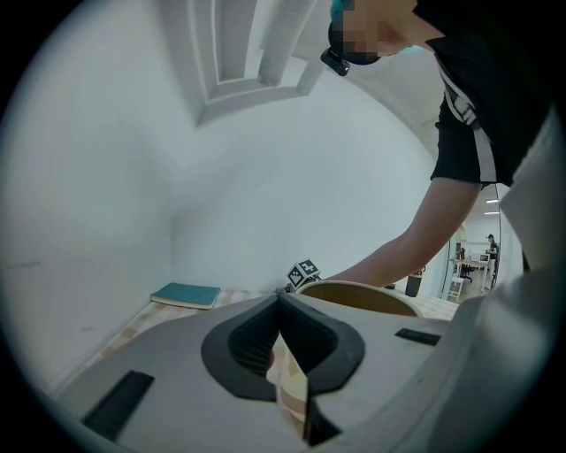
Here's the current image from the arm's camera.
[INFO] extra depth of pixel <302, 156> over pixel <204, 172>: 13.0 cm
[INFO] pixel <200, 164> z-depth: 49.3 cm
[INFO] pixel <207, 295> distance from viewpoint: 41.9 cm
